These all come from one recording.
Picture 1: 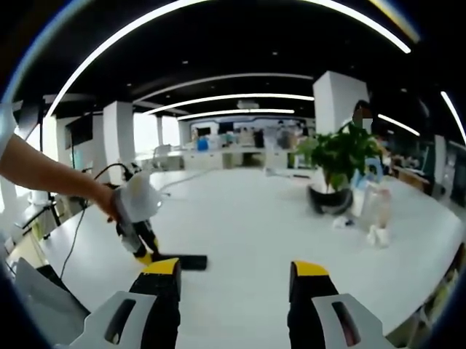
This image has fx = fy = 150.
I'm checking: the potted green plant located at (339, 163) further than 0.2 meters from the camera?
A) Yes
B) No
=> A
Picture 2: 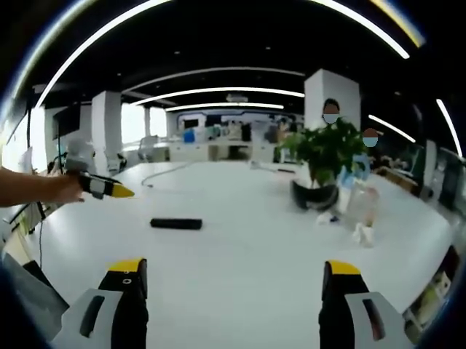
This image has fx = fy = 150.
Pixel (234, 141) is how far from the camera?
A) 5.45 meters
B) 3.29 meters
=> B
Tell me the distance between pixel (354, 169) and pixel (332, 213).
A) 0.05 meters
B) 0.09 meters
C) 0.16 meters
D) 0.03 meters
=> C
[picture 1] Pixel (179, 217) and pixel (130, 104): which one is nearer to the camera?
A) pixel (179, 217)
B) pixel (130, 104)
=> A
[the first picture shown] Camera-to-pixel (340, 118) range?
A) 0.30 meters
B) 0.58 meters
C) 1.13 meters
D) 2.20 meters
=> D
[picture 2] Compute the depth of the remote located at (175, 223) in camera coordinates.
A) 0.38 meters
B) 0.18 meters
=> A
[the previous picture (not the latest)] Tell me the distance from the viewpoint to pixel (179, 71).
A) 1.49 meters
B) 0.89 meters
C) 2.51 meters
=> C
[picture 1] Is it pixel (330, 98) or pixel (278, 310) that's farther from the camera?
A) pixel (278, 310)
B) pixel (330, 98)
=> B
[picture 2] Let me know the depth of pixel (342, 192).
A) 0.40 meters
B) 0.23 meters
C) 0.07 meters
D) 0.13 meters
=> A
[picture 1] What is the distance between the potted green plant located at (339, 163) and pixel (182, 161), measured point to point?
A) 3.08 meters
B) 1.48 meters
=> A
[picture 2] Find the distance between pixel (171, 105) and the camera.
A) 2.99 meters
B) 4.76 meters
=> B
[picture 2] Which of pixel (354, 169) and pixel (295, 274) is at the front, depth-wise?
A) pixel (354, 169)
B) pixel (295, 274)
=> B
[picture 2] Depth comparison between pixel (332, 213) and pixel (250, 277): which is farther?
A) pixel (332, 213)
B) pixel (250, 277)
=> A
